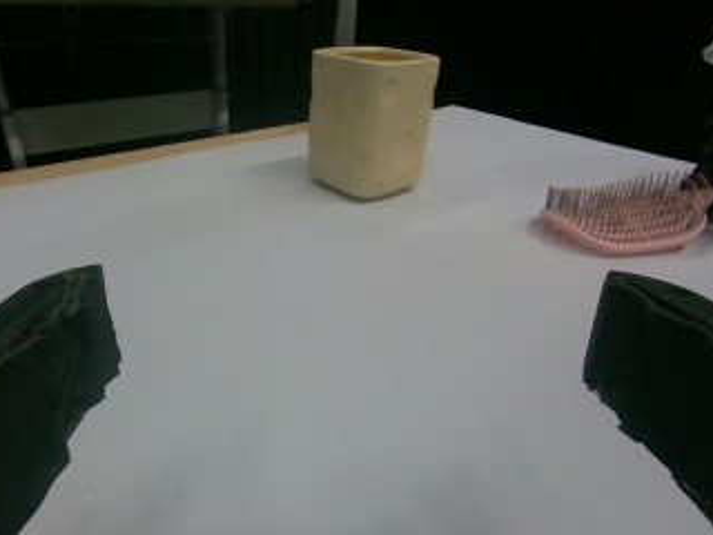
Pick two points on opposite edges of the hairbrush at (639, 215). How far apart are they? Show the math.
Physical size ≈ 12.2 cm
Endpoints: (552, 227), (707, 206)
Size in the image = √((707 − 552)² + (227 − 206)²) = 156 px
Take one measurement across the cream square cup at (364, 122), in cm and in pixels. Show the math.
Physical size ≈ 9.7 cm
Endpoints: (309, 120), (427, 126)
Size in the image = √((427 − 309)² + (126 − 120)²) = 118 px
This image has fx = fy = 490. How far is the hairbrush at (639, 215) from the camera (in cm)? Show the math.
Depth = focal length × physical size / size in the image = 490 × 12.2 / 156 = 38.3 cm
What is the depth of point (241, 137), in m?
0.629
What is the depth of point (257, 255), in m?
0.321
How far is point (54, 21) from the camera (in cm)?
155.8
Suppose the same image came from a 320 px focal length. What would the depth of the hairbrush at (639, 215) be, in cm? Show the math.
Depth = focal length × physical size / size in the image = 320 × 12.2 / 156 = 25.0 cm
